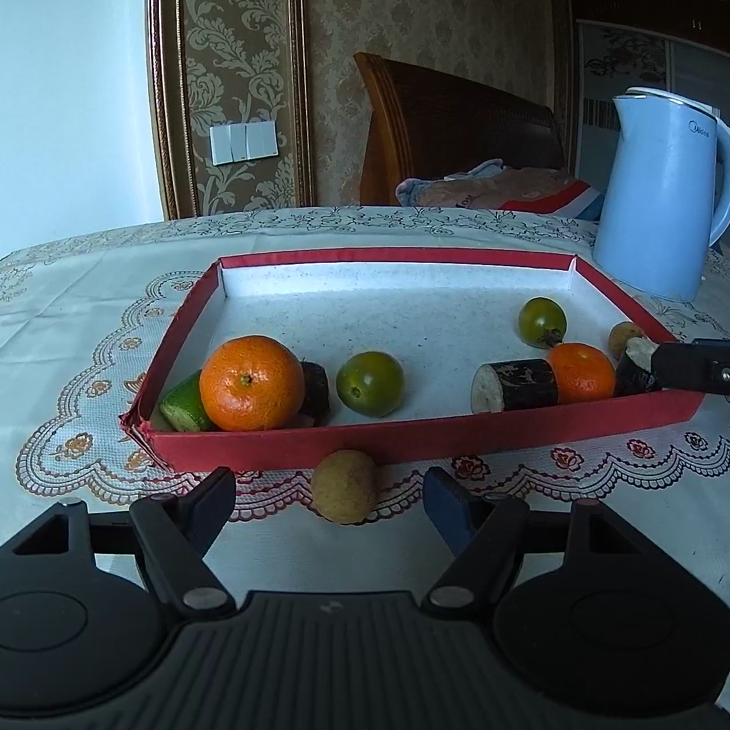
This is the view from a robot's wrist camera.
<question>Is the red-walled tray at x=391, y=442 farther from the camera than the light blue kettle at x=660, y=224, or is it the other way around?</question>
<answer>I think the light blue kettle.</answer>
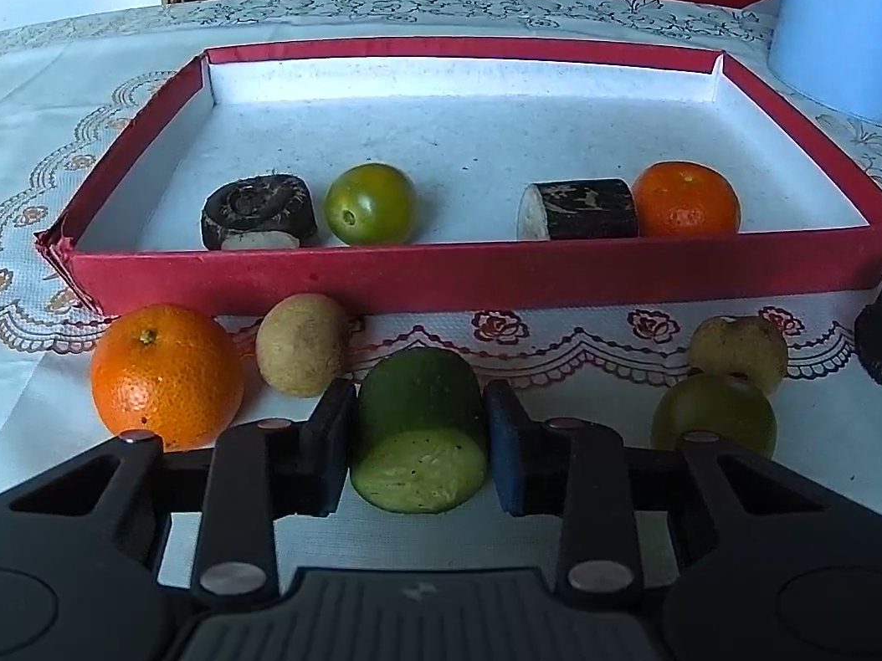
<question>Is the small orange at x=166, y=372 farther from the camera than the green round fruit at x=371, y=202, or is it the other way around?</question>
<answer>I think the green round fruit.</answer>
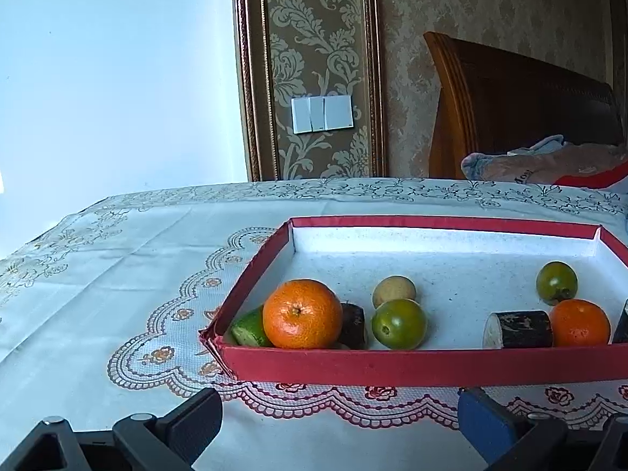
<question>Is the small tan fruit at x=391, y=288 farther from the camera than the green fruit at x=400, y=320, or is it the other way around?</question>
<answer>I think the small tan fruit.</answer>
